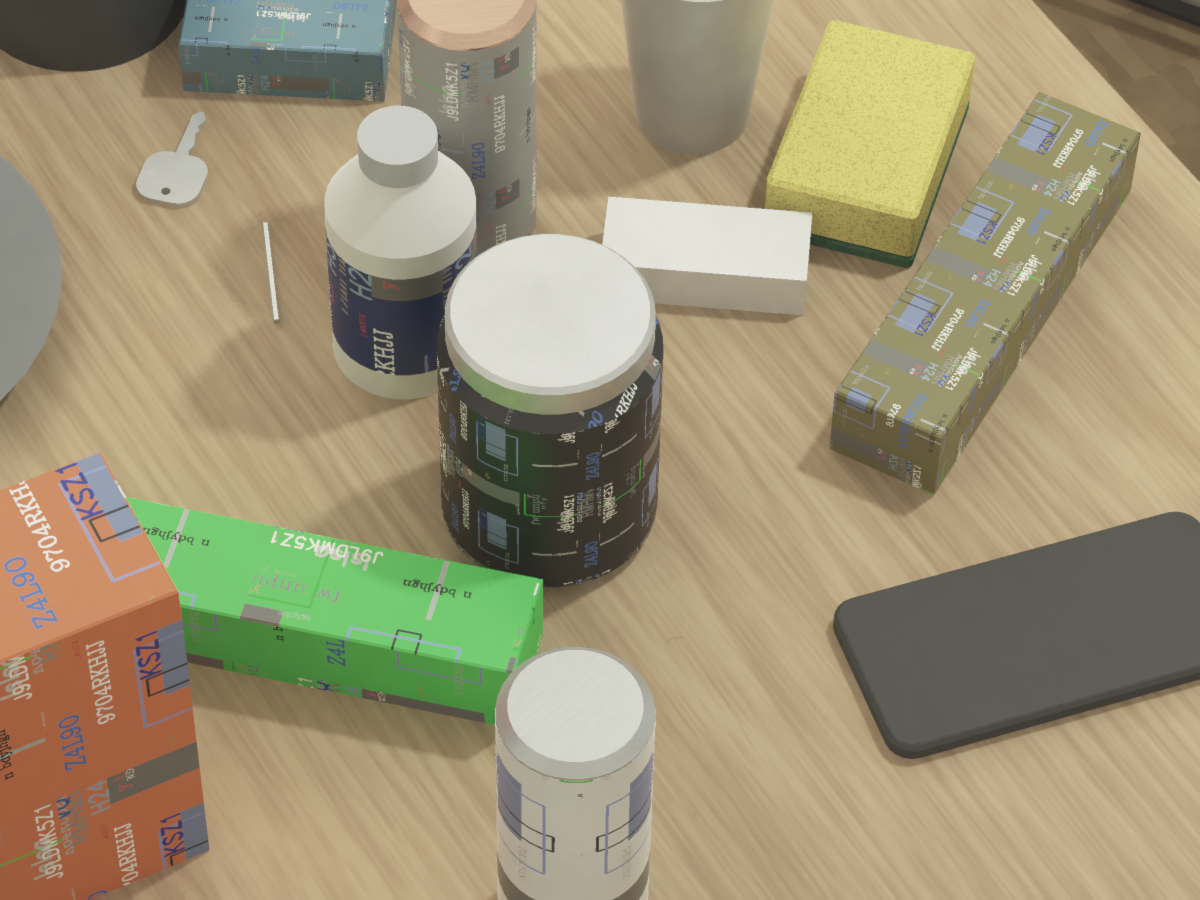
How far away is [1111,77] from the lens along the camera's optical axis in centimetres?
267.4

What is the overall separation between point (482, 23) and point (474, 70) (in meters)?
0.019

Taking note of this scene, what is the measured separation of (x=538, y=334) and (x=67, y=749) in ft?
0.753

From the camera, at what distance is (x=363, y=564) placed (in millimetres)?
1468

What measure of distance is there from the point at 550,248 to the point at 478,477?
0.289ft

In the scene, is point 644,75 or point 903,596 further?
point 644,75

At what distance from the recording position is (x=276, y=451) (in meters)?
1.547

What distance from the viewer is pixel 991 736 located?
4.806ft

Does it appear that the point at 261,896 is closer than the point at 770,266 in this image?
Yes

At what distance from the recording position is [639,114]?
5.397 feet

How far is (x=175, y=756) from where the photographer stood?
54.25 inches

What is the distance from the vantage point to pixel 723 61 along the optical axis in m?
1.596

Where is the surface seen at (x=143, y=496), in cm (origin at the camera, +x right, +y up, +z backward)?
(-17.6, -1.8, -153.2)

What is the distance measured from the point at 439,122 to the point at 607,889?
0.336 meters

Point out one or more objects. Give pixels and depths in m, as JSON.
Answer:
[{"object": "key", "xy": [175, 172], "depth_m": 1.632}, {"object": "sponge", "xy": [872, 140], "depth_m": 1.607}]

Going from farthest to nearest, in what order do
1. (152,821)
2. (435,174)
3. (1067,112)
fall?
(1067,112) → (435,174) → (152,821)

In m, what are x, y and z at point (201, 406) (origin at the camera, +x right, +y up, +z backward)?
(-0.156, 0.017, -1.560)

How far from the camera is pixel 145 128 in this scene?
1.651 meters
